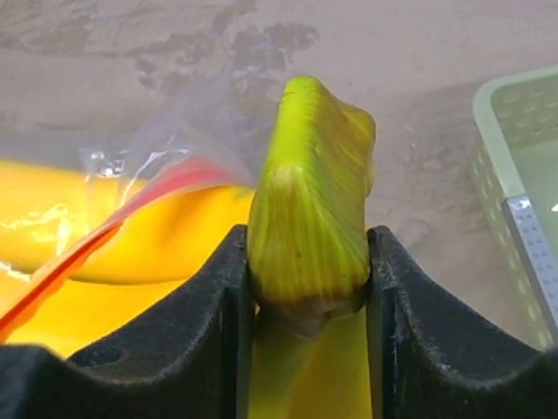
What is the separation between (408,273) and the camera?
0.361ft

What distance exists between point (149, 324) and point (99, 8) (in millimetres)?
414

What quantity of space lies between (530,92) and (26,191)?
0.259 meters

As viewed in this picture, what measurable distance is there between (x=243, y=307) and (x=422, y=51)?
358 millimetres

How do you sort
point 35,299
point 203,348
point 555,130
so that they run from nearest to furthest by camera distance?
point 203,348, point 35,299, point 555,130

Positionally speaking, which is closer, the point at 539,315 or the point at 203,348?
the point at 203,348

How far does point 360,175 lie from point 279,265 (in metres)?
0.028

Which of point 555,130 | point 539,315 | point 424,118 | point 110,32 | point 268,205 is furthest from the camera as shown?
point 110,32

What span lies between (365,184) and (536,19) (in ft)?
1.191

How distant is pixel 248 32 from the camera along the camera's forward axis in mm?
438

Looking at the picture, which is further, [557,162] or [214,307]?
[557,162]

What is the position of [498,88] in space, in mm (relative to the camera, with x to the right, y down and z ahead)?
(114, -63, 315)

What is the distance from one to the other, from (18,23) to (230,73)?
0.535 feet

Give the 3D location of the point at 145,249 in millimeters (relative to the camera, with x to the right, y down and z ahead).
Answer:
(-38, 11, 180)

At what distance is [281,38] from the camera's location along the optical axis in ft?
1.425

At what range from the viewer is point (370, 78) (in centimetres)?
41.8

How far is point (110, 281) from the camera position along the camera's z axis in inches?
7.17

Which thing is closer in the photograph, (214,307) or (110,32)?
(214,307)

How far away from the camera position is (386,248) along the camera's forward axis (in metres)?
0.125

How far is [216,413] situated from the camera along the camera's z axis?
78 mm

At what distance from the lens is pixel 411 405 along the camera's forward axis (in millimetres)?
70

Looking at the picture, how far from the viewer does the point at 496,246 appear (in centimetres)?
36.7

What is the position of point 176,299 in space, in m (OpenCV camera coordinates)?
(-0.016, 0.014, 0.100)
